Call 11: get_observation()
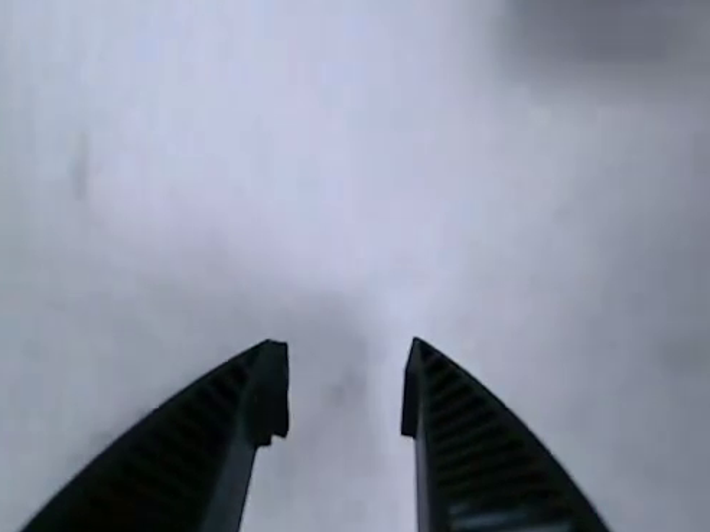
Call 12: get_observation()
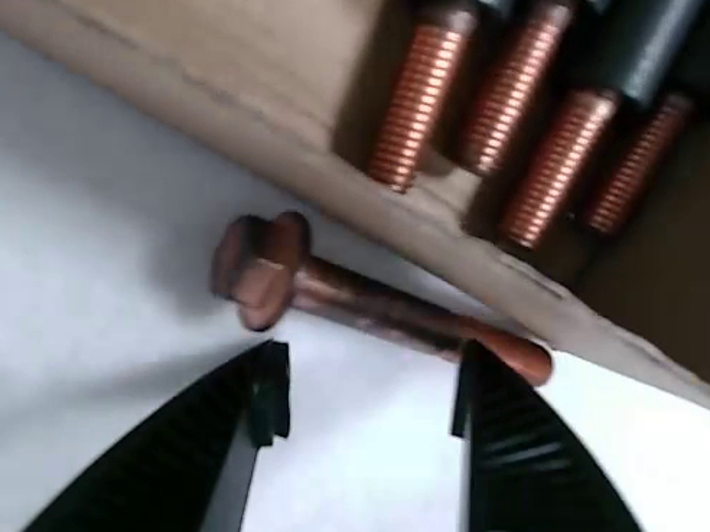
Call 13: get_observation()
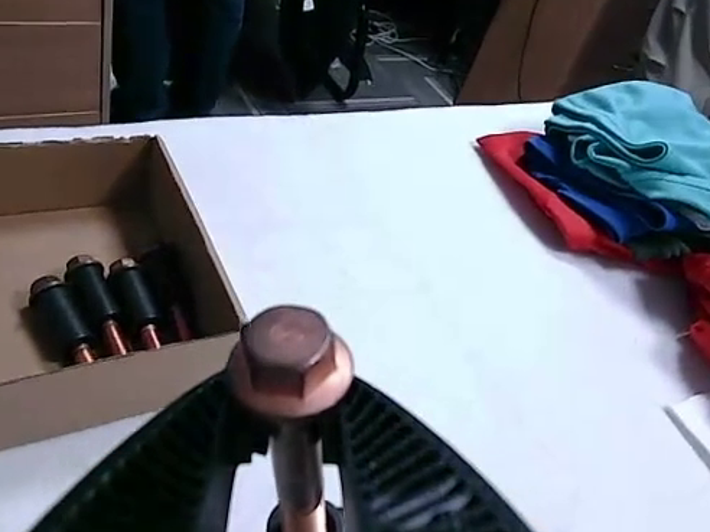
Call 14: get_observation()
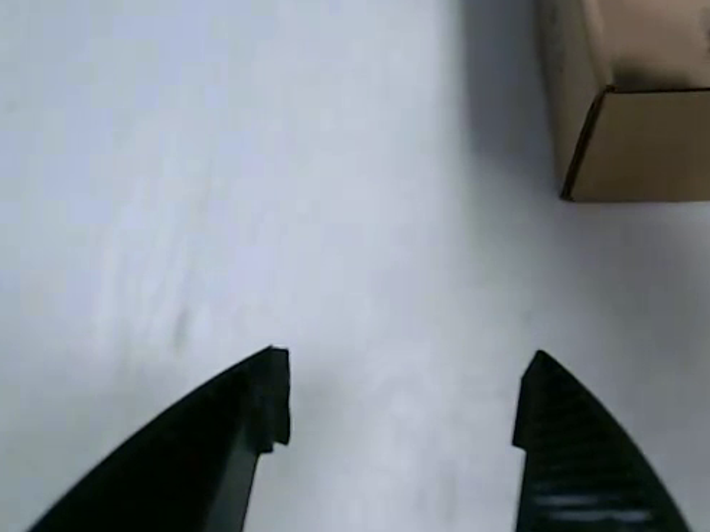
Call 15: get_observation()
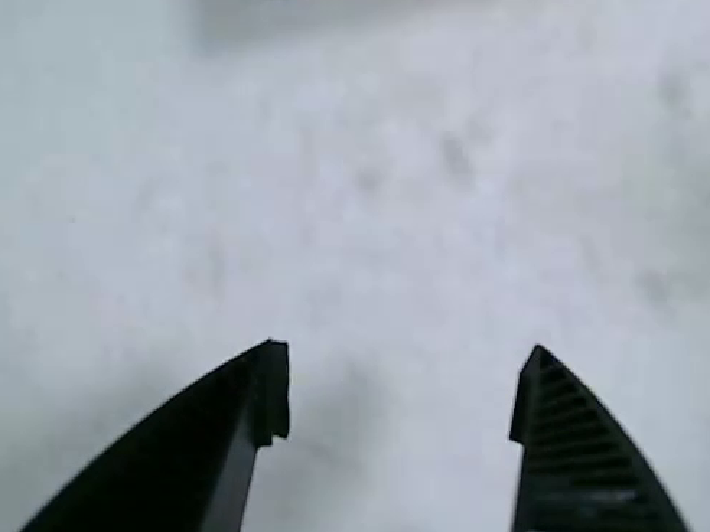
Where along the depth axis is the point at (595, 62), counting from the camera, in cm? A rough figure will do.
21

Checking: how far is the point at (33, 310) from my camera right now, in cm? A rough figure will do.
19

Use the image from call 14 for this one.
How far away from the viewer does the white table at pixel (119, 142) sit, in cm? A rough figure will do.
27

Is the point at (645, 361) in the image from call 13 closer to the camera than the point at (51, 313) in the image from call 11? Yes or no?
No

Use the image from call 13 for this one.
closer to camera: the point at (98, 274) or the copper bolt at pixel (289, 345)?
copper bolt at pixel (289, 345)

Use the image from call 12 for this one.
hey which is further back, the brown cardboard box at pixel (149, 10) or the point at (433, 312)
point at (433, 312)

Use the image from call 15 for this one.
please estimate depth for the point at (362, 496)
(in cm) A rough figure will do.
16

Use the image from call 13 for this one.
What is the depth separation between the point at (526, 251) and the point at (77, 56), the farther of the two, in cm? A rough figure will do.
88

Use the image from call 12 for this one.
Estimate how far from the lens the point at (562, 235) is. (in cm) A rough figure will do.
15

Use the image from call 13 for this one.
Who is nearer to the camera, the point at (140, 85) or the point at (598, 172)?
point at (598, 172)

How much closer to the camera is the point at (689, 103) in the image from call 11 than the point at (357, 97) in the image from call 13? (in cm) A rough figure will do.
189

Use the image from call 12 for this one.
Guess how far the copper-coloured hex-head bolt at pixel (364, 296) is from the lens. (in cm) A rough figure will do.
12

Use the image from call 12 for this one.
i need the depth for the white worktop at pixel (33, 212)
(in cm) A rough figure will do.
10

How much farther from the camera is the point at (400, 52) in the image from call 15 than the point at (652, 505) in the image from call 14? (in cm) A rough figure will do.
13

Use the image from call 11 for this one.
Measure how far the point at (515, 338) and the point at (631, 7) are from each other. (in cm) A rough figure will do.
8

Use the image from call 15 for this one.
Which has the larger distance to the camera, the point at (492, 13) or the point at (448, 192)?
point at (492, 13)

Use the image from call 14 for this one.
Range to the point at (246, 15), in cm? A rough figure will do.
31

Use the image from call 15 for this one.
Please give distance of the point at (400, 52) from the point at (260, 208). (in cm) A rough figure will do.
7

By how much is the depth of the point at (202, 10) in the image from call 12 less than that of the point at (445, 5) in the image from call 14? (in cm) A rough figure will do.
19

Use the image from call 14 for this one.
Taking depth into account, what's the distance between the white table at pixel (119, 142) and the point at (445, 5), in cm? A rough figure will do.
16

